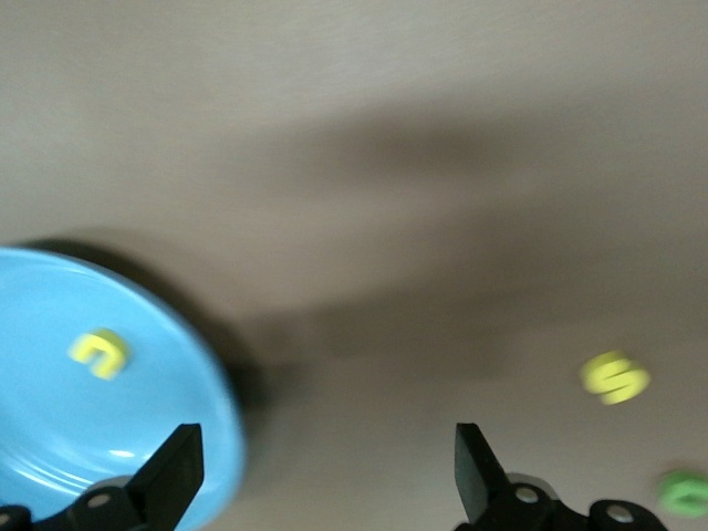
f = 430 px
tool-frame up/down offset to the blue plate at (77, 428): down 4.3 centimeters
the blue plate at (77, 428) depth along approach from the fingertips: 9.3 centimeters
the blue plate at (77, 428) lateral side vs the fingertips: left
